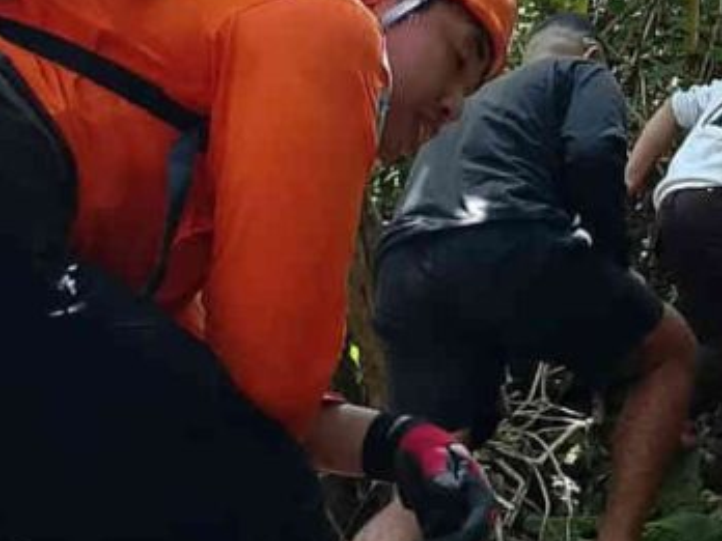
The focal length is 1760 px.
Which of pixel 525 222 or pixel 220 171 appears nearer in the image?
pixel 220 171

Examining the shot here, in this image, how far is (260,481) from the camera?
2018mm

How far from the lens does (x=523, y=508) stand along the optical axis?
491 cm

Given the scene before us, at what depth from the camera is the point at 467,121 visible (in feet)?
14.1

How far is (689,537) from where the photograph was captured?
13.7 feet

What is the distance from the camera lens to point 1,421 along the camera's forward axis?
6.27ft

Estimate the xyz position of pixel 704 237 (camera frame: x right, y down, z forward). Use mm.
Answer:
(1118, -107, 5686)

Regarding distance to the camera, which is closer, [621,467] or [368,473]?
[368,473]

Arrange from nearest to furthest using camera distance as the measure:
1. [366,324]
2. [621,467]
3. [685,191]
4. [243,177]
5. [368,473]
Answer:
[243,177], [368,473], [621,467], [366,324], [685,191]

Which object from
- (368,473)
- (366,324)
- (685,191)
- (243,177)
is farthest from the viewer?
(685,191)

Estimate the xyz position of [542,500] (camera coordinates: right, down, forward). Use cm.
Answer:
(51, 65, 500)

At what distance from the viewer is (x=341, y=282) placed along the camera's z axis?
2.03 m

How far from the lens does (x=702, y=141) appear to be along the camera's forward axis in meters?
5.77

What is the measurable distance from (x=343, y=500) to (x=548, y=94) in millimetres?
1298

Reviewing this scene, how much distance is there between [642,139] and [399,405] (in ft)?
7.35

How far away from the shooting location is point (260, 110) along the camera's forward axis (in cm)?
194

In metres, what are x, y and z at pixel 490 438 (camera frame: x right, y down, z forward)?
(0.35, 0.45, 4.76)

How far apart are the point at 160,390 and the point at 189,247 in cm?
23

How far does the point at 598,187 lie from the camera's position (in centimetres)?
413

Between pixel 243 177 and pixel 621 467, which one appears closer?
pixel 243 177

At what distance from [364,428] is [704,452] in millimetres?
4034

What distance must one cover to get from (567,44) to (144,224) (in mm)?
2801

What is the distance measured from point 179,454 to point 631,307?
2257mm
